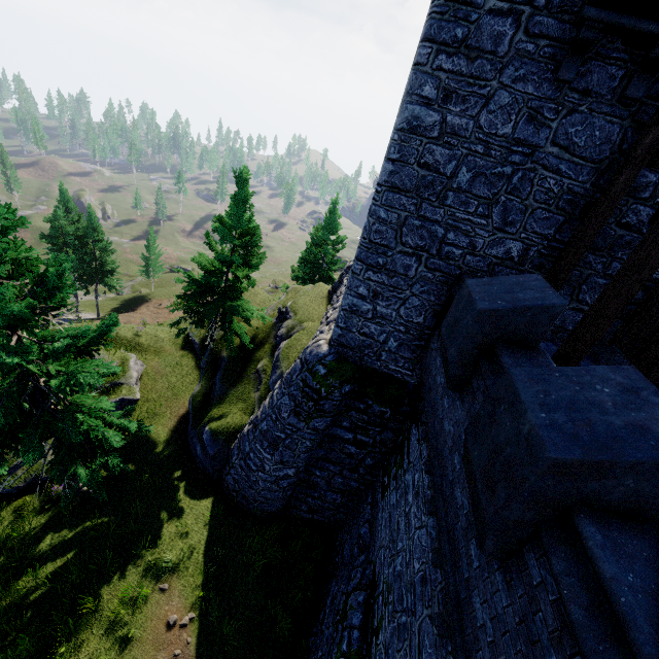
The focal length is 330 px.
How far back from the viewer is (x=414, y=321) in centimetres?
984

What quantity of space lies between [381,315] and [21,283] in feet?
30.8

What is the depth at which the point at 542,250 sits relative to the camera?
8.09m

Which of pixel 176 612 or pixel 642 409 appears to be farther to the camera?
pixel 176 612

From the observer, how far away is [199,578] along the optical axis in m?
11.0

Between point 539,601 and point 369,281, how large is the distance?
7.61 m

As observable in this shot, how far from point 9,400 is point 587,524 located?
11.4 metres

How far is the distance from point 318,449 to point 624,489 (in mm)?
10360

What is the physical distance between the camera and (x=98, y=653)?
29.8ft

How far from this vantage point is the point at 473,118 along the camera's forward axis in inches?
284

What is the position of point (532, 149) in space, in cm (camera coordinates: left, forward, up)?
(-445, 721, 393)

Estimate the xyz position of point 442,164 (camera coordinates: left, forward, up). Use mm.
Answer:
(-2659, 7770, 3897)

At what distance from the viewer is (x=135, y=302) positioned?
157ft

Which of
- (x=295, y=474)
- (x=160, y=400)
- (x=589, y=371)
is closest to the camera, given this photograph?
(x=589, y=371)

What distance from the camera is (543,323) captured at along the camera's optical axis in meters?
5.45

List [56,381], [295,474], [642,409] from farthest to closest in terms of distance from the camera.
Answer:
1. [295,474]
2. [56,381]
3. [642,409]

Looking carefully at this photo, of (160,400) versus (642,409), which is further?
(160,400)

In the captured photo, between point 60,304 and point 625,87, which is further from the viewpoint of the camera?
point 60,304

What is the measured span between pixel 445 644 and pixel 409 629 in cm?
165

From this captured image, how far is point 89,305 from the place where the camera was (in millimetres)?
44688

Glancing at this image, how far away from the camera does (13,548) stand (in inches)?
430

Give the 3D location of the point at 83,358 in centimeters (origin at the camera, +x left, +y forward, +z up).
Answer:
(691, 927, -83)

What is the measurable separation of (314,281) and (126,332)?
18.5m
